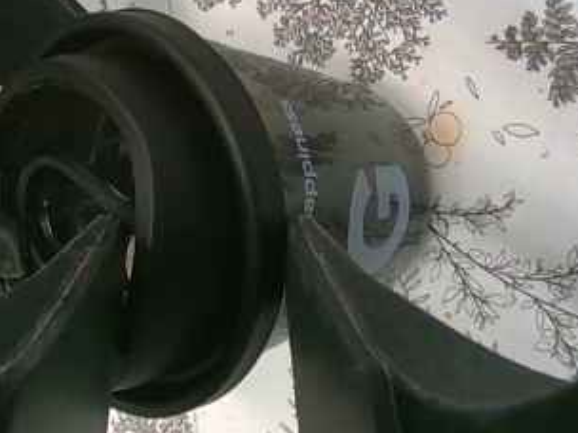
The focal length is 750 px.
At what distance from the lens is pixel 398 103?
0.744 feet

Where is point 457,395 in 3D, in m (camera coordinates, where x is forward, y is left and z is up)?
(0.068, -0.014, -0.015)

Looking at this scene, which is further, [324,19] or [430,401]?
[324,19]

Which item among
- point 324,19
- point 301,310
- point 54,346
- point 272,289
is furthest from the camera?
point 324,19

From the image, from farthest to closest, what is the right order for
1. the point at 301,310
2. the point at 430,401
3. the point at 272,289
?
the point at 272,289, the point at 301,310, the point at 430,401

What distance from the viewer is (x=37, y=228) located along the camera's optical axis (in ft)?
0.54

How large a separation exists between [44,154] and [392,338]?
0.10 meters

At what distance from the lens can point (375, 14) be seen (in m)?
0.23

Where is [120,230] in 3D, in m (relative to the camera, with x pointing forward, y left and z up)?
(0.134, 0.031, -0.003)

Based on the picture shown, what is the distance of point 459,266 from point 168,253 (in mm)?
112

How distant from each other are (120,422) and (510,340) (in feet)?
0.59

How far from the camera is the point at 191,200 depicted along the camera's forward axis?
13.4 centimetres

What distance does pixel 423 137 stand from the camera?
8.76 inches

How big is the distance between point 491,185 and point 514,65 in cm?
3.3

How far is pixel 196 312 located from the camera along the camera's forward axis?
0.14m

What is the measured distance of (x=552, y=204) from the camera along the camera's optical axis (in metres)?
0.20

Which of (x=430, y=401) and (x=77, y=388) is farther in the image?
(x=77, y=388)

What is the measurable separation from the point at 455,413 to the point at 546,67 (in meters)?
0.17

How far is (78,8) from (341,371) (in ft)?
0.53

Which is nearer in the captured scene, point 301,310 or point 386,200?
point 301,310

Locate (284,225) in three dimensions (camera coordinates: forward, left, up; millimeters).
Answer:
(141, 1, -1)

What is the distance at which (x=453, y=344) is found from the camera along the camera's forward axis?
0.289ft

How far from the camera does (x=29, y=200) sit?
162mm
